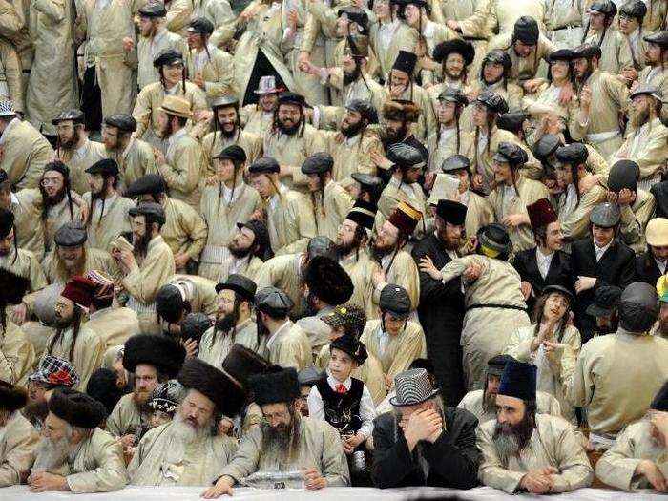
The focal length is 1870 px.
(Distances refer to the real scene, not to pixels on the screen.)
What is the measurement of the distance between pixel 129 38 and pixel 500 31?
10.0 ft

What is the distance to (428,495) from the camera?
213 inches

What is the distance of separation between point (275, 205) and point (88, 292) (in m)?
1.90

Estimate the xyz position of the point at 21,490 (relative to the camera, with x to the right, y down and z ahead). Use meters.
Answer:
(-1.46, 1.12, 8.75)

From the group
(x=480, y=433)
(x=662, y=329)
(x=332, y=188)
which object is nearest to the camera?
(x=480, y=433)

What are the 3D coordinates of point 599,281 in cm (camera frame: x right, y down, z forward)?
(166, 19, 1173)

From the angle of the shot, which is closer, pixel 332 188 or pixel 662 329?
pixel 662 329

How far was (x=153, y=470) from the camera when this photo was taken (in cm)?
926

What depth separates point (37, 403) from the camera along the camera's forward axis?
1037cm

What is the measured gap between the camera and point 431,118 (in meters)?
14.1

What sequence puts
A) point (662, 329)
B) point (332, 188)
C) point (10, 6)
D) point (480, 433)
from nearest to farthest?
1. point (480, 433)
2. point (662, 329)
3. point (332, 188)
4. point (10, 6)

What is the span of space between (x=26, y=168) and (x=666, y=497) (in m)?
7.35

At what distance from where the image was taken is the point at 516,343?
11.0 metres

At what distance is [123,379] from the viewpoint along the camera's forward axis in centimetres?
1109

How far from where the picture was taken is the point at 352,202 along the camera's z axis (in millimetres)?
12883

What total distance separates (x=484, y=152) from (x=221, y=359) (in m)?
3.23

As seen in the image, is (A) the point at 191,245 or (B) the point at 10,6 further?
(B) the point at 10,6

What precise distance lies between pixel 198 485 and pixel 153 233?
3.74m

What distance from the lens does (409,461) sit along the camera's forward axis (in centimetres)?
838

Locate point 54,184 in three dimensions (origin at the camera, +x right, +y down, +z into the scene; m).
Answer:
(-1.98, -0.47, 13.28)

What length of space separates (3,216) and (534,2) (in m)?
5.14

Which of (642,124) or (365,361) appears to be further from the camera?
(642,124)

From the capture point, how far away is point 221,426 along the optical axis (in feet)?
32.7
